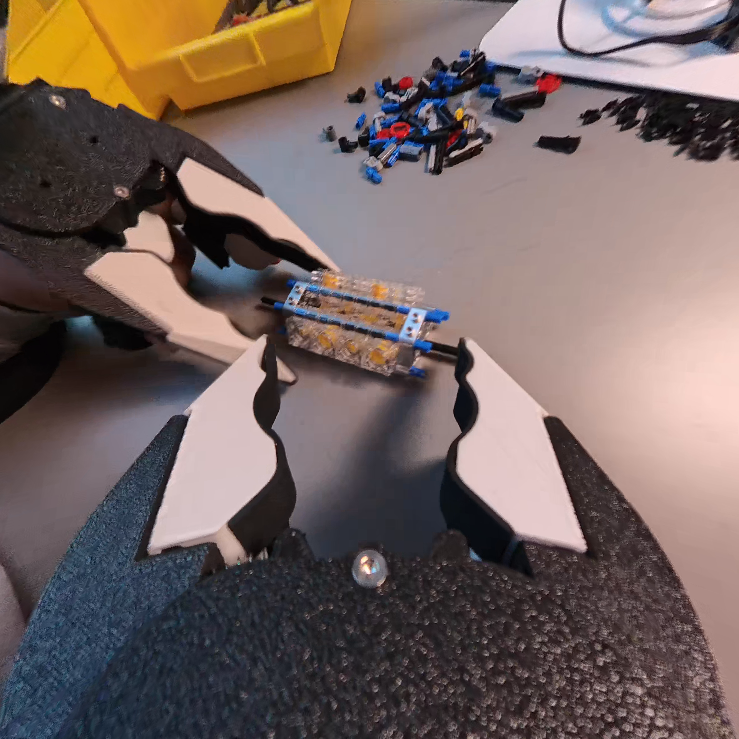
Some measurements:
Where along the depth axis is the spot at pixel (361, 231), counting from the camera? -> Roughly 21.9 cm from the viewpoint.
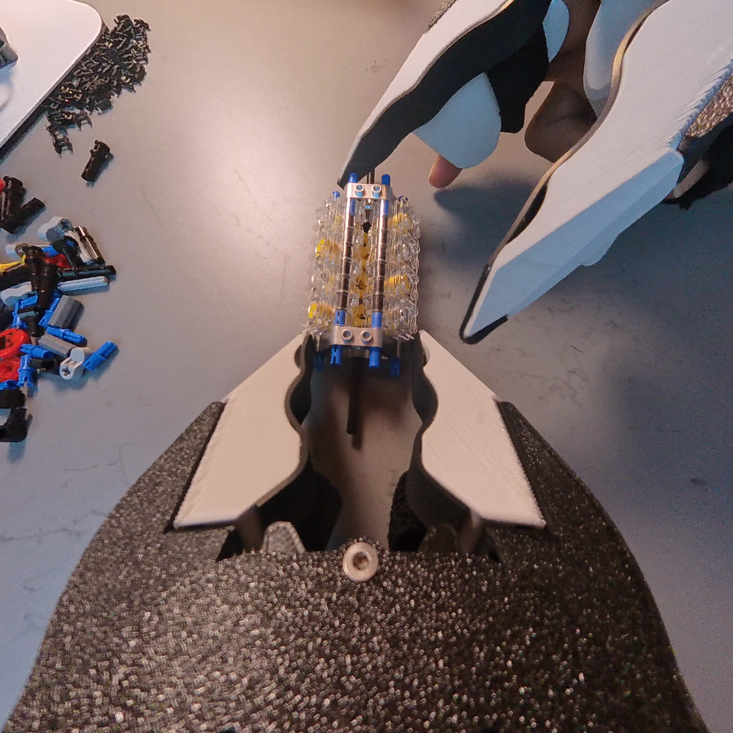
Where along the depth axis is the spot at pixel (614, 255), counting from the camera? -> Roughly 16.6 cm from the viewpoint.
